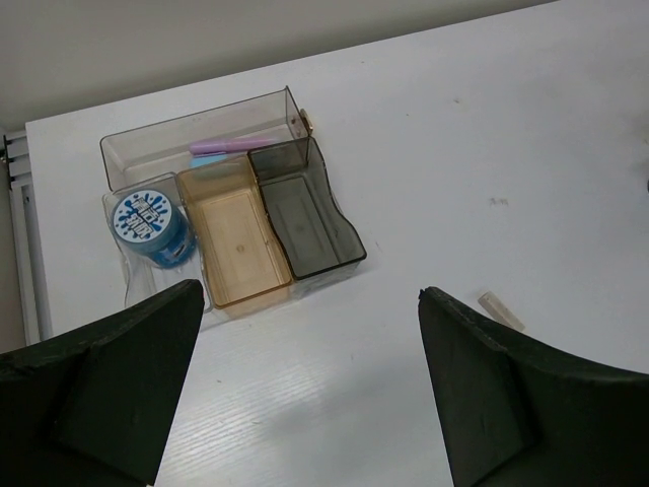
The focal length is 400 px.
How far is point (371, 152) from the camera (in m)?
0.53
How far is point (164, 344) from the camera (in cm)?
11.6
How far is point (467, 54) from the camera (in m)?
0.62
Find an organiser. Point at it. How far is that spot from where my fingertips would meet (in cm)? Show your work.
Where the fingertips would meet: pixel (308, 291), depth ≈ 14.9 cm
Organiser: pixel (274, 237), depth ≈ 42.6 cm
Forward = object depth − fingertip depth = 42.6 − 14.9 = 27.7 cm
Right of the fingertips ≈ -4.7 cm
Down from the fingertips ≈ -2.7 cm
Total distance = √(forward² + right² + down²) = √(27.7² + (-4.7)² + (-2.7)²) = 28.2 cm
